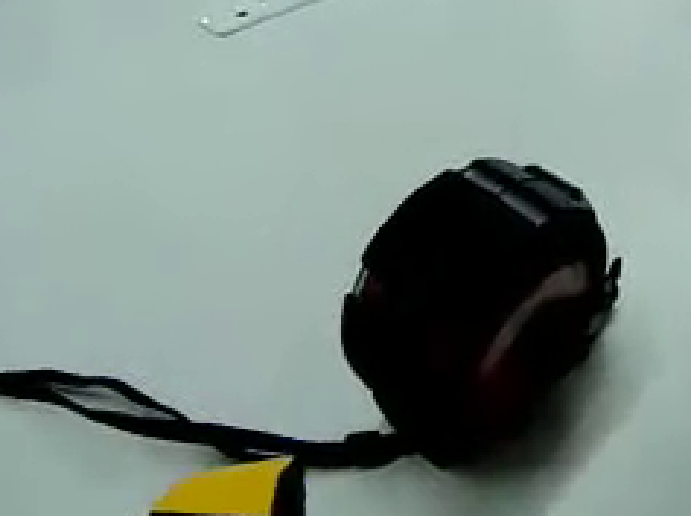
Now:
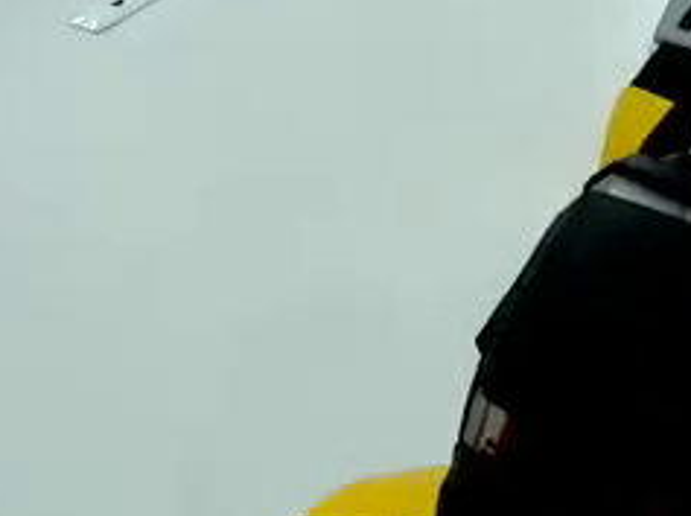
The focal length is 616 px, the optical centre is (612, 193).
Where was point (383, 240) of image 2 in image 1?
hidden
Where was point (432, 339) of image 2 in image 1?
hidden
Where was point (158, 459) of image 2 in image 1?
[210, 317]
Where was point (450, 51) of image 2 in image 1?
[496, 91]
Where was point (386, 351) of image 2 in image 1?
hidden
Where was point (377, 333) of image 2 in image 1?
hidden
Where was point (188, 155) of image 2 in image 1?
[282, 136]
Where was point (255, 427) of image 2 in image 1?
[280, 309]
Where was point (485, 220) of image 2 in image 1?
hidden
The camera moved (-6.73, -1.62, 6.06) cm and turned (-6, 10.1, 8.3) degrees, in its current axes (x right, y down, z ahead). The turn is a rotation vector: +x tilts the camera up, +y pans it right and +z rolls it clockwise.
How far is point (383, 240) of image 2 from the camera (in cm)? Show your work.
Same point in image 1: hidden, so can't triangulate
Estimated depth ~ 19.1 cm
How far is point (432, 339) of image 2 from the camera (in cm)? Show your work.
Same point in image 1: hidden, so can't triangulate
Estimated depth ~ 16.6 cm
